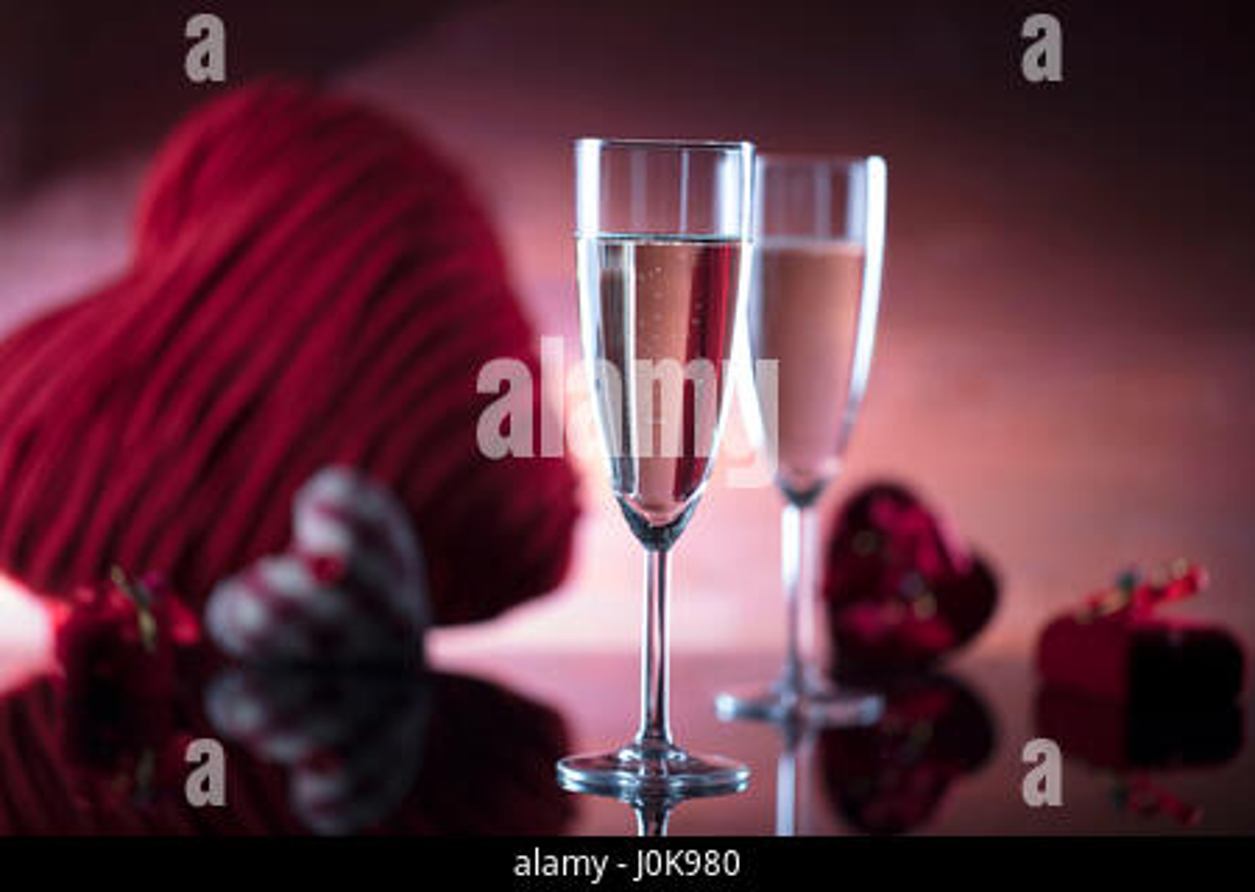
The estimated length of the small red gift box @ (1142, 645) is 3.1 inches.
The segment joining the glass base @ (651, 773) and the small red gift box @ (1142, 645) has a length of 10.7 inches.
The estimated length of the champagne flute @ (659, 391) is 7.9 inches.
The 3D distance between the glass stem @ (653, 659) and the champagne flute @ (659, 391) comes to 3.4 inches.
